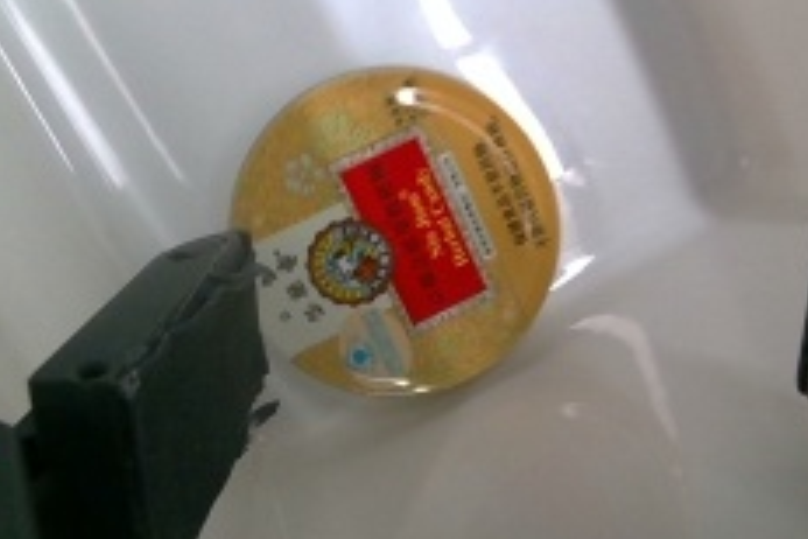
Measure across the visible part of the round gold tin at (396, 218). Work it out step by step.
Actual span ≈ 7.5 cm
Edges: (355, 71), (444, 388)
Span in pixels = √((444 − 355)² + (388 − 71)²) = 329 px
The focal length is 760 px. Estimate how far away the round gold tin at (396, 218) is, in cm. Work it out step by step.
Depth = focal length × actual span / span in pixels = 760 × 7.5 / 329 = 17.3 cm
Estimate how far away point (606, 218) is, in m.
0.195
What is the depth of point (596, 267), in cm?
19.6
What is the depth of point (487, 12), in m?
0.183
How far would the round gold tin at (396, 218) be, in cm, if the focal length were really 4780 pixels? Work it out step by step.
Depth = focal length × actual span / span in pixels = 4780 × 7.5 / 329 = 109.0 cm
